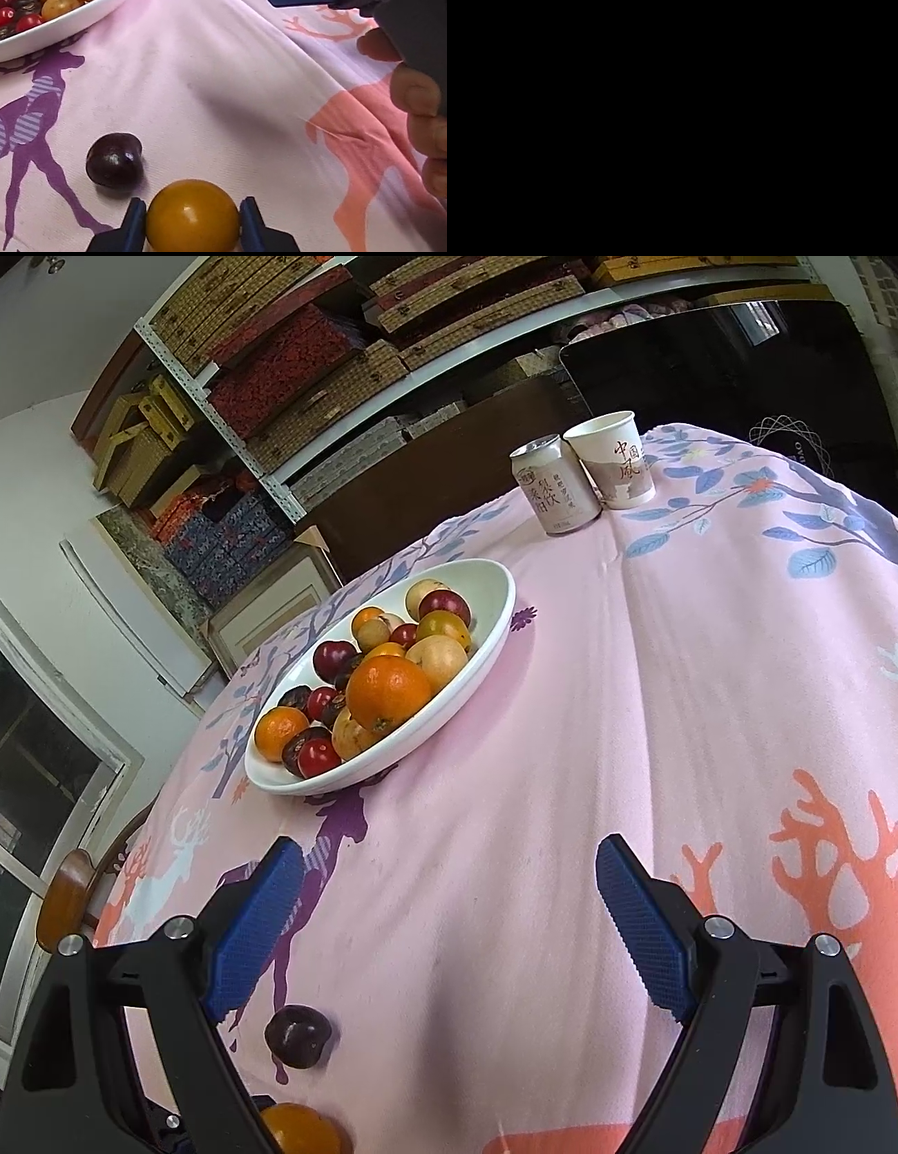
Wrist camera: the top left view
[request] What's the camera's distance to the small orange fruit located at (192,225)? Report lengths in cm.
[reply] 10.9cm
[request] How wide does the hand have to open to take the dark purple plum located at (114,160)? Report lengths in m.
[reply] 0.028m
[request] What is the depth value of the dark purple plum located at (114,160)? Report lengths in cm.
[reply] 14.4cm
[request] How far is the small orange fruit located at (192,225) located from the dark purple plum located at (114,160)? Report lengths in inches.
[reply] 2.1in
